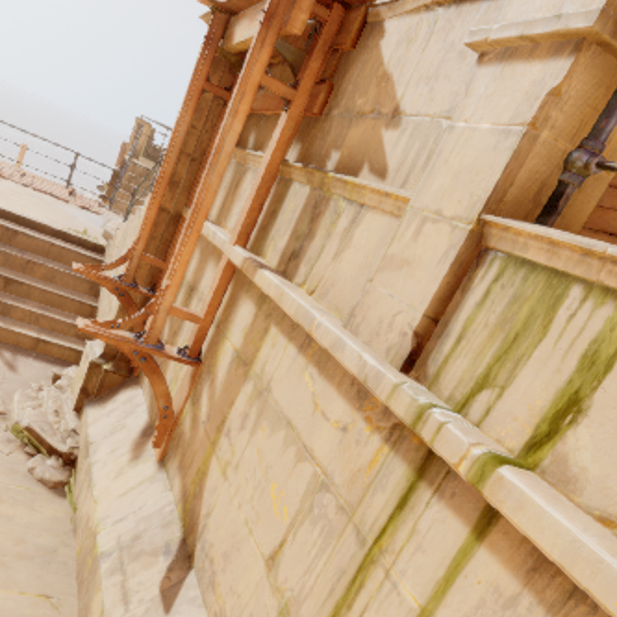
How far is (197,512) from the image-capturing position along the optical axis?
12.4 feet

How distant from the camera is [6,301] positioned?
834 centimetres

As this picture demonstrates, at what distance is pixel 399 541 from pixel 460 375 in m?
0.65

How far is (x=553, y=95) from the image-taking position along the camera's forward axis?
2359 mm

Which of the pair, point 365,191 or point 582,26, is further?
point 365,191

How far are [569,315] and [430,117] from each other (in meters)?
1.49

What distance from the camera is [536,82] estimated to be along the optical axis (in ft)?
7.98

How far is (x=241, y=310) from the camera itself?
14.0ft

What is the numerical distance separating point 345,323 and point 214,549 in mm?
1628

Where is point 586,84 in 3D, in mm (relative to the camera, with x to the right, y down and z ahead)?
(914, -732, 2368)

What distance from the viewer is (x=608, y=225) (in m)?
8.23

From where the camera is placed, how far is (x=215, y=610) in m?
3.12

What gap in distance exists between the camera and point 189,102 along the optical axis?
18.8 ft

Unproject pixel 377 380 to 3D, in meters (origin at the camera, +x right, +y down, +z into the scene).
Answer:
(0.26, 0.30, 2.43)

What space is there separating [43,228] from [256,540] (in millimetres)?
8515

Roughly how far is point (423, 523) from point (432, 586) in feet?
0.73

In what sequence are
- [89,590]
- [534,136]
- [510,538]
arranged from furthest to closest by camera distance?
[89,590] > [534,136] > [510,538]

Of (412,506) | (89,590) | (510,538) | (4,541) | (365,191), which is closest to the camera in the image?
(510,538)

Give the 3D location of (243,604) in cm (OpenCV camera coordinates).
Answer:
(-34, 156, 290)

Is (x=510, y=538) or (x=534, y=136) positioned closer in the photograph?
(x=510, y=538)

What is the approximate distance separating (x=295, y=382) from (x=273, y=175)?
5.83 feet

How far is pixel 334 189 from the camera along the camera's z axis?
11.9ft

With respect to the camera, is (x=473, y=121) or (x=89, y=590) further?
(x=89, y=590)
